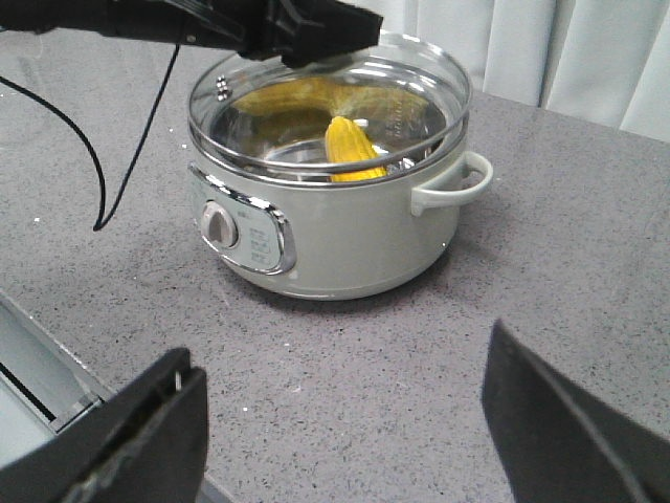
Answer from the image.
1. Compute the norm of the vector from the surface at x=526, y=204 to the surface at x=476, y=415. Answer in inches. Just the number.
10.6
2. Need depth of the surface at x=468, y=480 from the camera. Answer in inches. Just the number.
13.2
3. Check whether the distance from the camera to the surface at x=407, y=320 is below 40 inches. Reply YES or NO.
YES
4. Between the surface at x=431, y=469 and the surface at x=526, y=204, how much farther out is the latter? Answer in inches. Just the number.
8.6
5. Say the depth of the surface at x=610, y=421. Answer in inches. Just the number.
3.1
6. Roughly how far is the surface at x=473, y=250 from the surface at x=468, y=480 in the actual scene? Answer in inches. Just the number.
8.9
7. Find the distance between the surface at x=476, y=415 and the camera. Answer in inches. Just the number.
14.6
8. Please tell me the depth of the surface at x=473, y=250 as seen from the camera. Answer in inches. Just the number.
19.9
